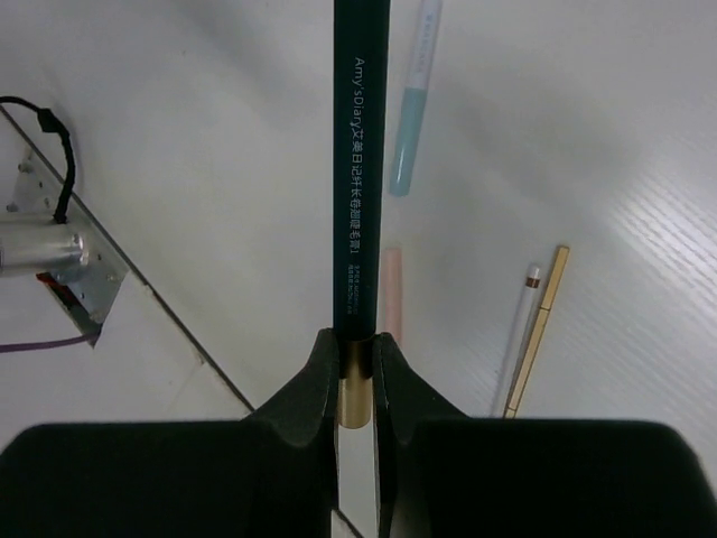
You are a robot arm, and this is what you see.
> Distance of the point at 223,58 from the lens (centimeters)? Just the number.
35.8
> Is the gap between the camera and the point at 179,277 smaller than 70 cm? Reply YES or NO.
YES
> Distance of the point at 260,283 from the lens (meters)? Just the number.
0.381
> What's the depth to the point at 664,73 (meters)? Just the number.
0.229
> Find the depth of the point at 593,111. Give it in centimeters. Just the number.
24.7
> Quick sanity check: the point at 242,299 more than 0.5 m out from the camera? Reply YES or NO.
NO
